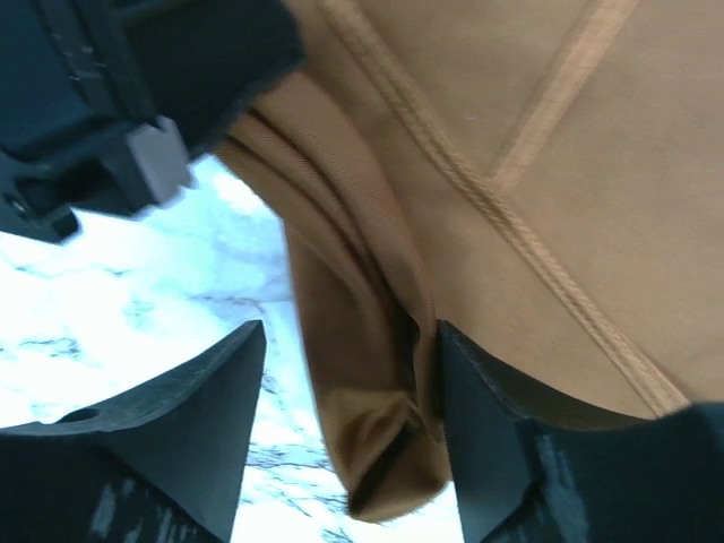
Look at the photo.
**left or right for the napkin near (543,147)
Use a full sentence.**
Compared with the jaws, the napkin near (543,147) is off to the right.

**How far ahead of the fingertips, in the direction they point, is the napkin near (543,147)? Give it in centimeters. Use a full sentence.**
Looking down the gripper's axis, the fingertips are behind the napkin near (543,147) by 3.9 centimeters.

